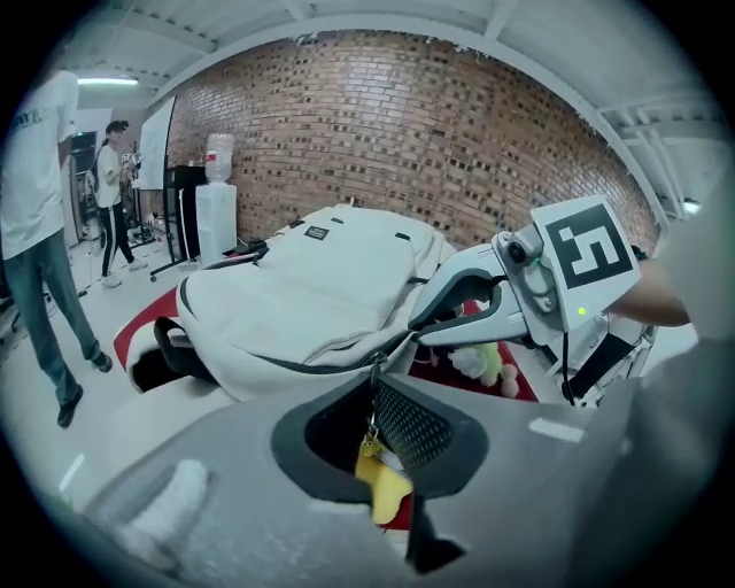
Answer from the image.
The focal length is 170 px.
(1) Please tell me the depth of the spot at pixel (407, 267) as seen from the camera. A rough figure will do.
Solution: Roughly 10 in.
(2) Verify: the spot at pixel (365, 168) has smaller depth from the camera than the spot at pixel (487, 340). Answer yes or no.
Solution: No.
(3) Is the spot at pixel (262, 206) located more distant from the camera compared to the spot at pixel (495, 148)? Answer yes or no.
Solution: Yes.
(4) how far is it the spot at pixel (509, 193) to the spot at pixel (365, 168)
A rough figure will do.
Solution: Roughly 44 in.
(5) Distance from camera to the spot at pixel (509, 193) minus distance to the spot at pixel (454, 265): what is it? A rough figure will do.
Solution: Roughly 34 in.
